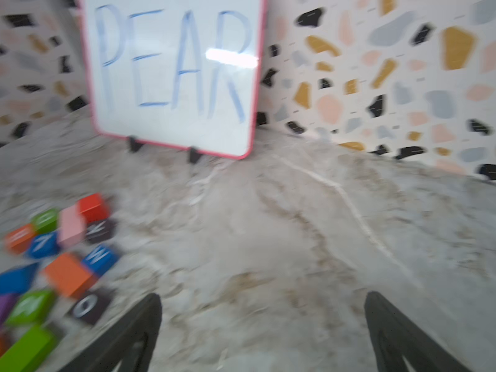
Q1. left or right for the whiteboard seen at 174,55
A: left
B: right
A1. A

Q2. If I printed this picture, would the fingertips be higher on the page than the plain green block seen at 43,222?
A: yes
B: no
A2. B

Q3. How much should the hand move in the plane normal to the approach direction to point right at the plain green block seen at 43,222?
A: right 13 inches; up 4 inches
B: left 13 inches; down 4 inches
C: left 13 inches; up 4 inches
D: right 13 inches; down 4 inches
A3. B

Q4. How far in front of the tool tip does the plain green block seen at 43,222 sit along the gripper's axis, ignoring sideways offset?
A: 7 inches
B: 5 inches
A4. A

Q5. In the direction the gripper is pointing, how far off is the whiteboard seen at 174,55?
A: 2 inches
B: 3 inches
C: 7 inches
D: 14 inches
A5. D

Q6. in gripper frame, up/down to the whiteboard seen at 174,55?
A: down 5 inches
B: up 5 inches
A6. B

